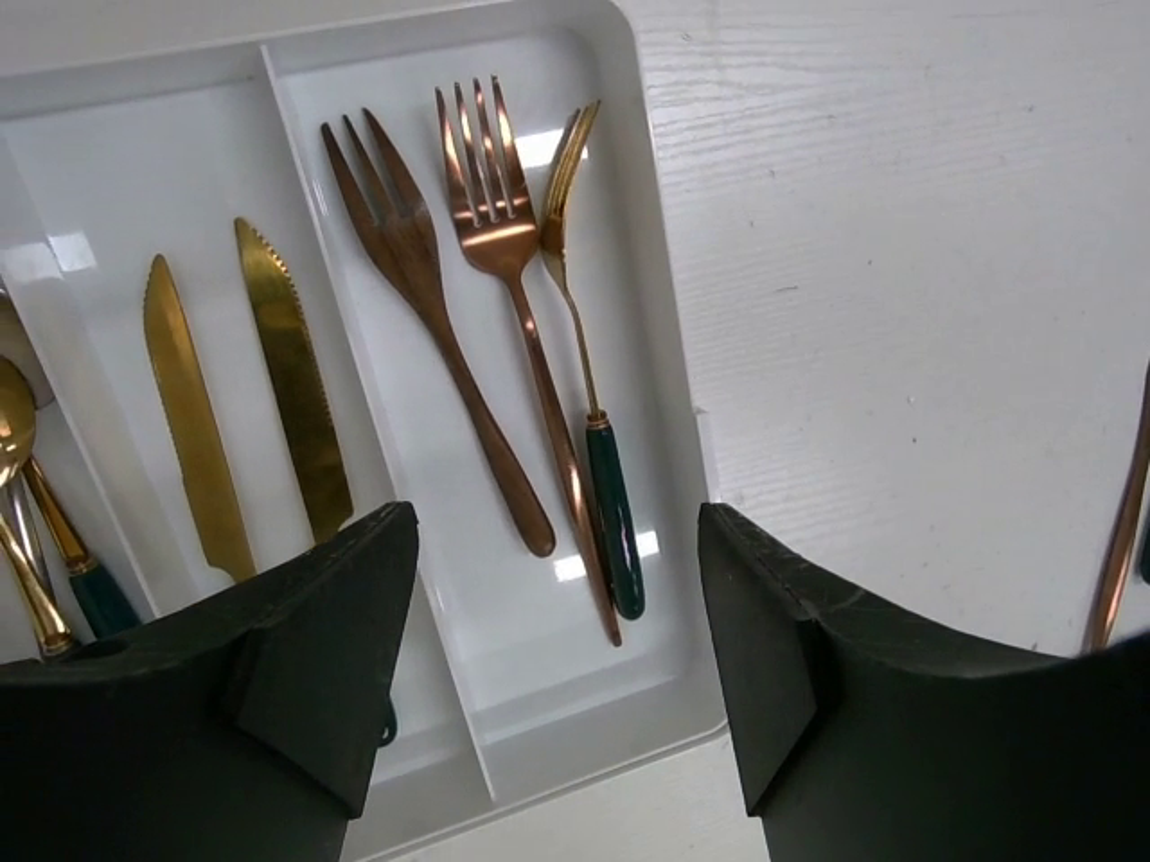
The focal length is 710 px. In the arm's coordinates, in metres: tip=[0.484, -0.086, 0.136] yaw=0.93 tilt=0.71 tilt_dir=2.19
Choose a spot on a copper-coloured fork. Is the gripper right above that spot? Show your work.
Copper-coloured fork: pixel (398, 241)
Where the gripper would land: (485, 421)
Gap right in the image ≈ -0.027 m
Gap up in the image ≈ 0.062 m
Image right, in the arm's axes = (cos(yaw), sin(yaw)) = (cos(0.93), sin(0.93)) = (0.598, 0.802)
Image up, in the arm's axes = (-sin(yaw), cos(yaw)) = (-0.802, 0.598)
Move = gap right · image right + gap up · image up = -0.027 · (0.598, 0.802) + 0.062 · (-0.802, 0.598) = (-0.066, 0.015) m
Goal = tip + move = (0.484, -0.086) + (-0.066, 0.015) = (0.418, -0.071) m
Length of the move = √((-0.066)² + 0.015²) = 0.068 m
Lined up (within 0.02 m)? 0.068 ≥ 0.02, so no
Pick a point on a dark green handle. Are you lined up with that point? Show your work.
Dark green handle: pixel (613, 503)
Where the gripper would land: (485, 421)
Gap right in the image ≈ 0.046 m
Gap up in the image ≈ -0.033 m
Image right, in the arm's axes = (cos(yaw), sin(yaw)) = (cos(0.93), sin(0.93)) = (0.598, 0.802)
Image up, in the arm's axes = (-sin(yaw), cos(yaw)) = (-0.802, 0.598)
Move = gap right · image right + gap up · image up = 0.046 · (0.598, 0.802) + (-0.033) · (-0.802, 0.598) = (0.054, 0.017) m
Goal = tip + move = (0.484, -0.086) + (0.054, 0.017) = (0.538, -0.069) m
Length of the move = √(0.054² + 0.017²) = 0.057 m
Lined up (within 0.02 m)? 0.057 ≥ 0.02, so no
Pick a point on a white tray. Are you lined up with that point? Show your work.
White tray: pixel (133, 160)
Where the gripper would land: (485, 421)
Gap right in the image ≈ -0.102 m
Gap up in the image ≈ 0.085 m
Image right, in the arm's axes = (cos(yaw), sin(yaw)) = (cos(0.93), sin(0.93)) = (0.598, 0.802)
Image up, in the arm's axes = (-sin(yaw), cos(yaw)) = (-0.802, 0.598)
Move = gap right · image right + gap up · image up = -0.102 · (0.598, 0.802) + 0.085 · (-0.802, 0.598) = (-0.129, -0.031) m
Goal = tip + move = (0.484, -0.086) + (-0.129, -0.031) = (0.355, -0.117) m
Length of the move = √((-0.129)² + (-0.031)²) = 0.133 m
Lined up (within 0.02 m)? 0.133 ≥ 0.02, so no
